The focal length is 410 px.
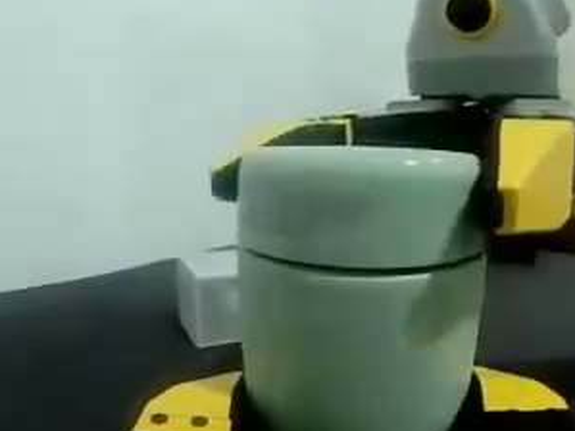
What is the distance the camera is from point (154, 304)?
0.423m

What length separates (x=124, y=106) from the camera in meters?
0.523

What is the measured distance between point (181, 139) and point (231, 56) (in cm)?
17.8

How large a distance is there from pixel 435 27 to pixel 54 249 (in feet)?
1.629

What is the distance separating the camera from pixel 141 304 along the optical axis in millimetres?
419

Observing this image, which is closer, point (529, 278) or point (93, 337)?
point (93, 337)

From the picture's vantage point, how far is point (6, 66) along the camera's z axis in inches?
14.69

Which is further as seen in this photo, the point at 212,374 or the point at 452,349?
the point at 212,374

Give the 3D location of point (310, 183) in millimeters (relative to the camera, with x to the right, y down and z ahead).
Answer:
(4, -5, 70)

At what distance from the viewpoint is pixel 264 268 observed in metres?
0.079

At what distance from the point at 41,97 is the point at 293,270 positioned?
0.489 m

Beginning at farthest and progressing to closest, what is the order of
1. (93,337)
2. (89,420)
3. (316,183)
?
(93,337) > (89,420) > (316,183)

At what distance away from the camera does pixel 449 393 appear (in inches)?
3.13

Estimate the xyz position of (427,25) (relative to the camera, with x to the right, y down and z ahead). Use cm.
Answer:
(6.3, -8.8, 16.6)

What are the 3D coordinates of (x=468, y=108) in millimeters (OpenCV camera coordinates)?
(80, -48, 165)

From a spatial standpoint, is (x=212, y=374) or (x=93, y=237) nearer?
(x=212, y=374)

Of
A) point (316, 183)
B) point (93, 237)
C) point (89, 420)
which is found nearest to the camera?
point (316, 183)

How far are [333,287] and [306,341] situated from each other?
0.043 feet

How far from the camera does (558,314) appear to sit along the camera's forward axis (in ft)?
1.221

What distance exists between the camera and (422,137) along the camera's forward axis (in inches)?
6.11

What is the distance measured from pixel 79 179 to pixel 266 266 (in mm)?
493

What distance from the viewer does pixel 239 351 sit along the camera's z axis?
12.95 inches

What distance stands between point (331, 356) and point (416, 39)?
0.515 feet
